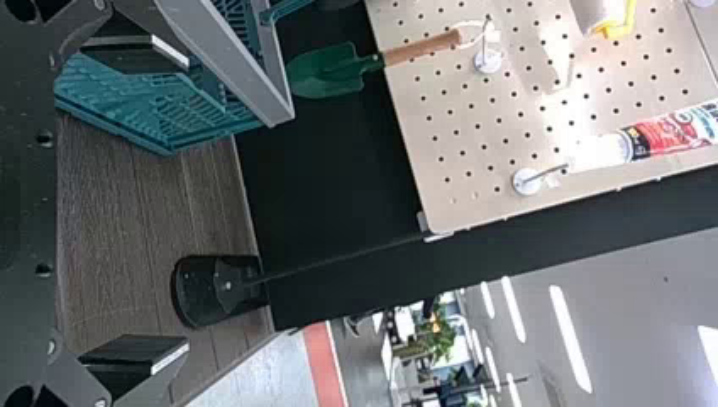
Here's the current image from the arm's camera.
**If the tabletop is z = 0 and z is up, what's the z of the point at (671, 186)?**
About 24.0 inches.

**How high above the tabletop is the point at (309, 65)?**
About 7.6 inches.

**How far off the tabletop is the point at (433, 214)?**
About 11.3 inches.

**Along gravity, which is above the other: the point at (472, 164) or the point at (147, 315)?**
The point at (472, 164).

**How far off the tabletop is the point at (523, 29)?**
About 18.5 inches.

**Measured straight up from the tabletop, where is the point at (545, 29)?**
About 19.6 inches.

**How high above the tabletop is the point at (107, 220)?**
About 0.0 inches.

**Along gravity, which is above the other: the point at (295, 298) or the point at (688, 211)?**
The point at (688, 211).

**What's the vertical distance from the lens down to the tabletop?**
About 10.8 inches.

